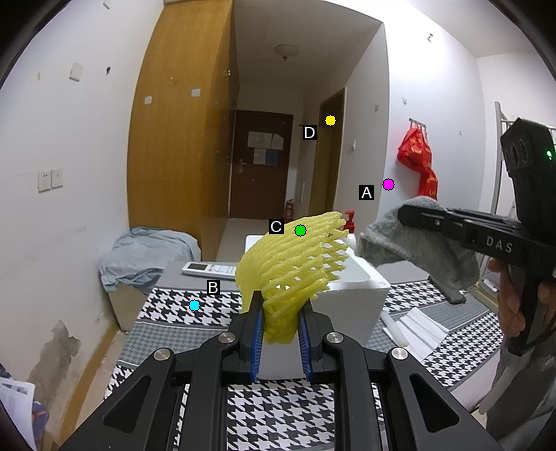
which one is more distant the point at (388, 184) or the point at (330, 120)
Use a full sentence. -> Checking the point at (388, 184) against the point at (330, 120), the farther from the camera turns out to be the point at (330, 120).
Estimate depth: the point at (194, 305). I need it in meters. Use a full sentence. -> The depth of the point at (194, 305) is 0.41 meters.
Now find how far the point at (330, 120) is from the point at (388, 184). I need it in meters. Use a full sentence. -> The straight-line distance between the point at (388, 184) and the point at (330, 120) is 1.67 meters.
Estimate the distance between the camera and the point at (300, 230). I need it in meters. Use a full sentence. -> The z-distance from the camera to the point at (300, 230) is 0.12 meters.
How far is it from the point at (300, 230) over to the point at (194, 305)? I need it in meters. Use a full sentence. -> From the point at (300, 230) to the point at (194, 305) it is 0.38 meters.
